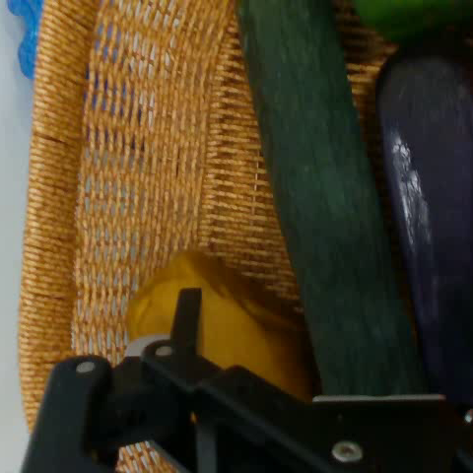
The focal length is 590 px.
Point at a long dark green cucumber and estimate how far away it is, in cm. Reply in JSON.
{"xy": [312, 197], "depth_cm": 21.8}
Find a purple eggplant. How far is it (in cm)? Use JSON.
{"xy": [445, 197], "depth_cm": 19.8}
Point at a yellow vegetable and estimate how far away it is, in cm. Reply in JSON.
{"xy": [214, 315], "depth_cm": 23.4}
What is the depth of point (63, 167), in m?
0.254
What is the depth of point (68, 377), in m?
0.124
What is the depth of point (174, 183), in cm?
28.7
